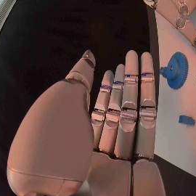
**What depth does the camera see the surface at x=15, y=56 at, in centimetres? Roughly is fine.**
Somewhere near 67 centimetres.

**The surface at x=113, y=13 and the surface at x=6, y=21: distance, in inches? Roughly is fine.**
Approximately 57 inches.

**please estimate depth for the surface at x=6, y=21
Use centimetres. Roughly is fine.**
About 81 centimetres.

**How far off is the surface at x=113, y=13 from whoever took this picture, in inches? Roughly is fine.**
Approximately 26 inches.

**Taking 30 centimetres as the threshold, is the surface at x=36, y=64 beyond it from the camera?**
Yes

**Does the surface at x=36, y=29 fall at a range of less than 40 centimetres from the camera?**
No

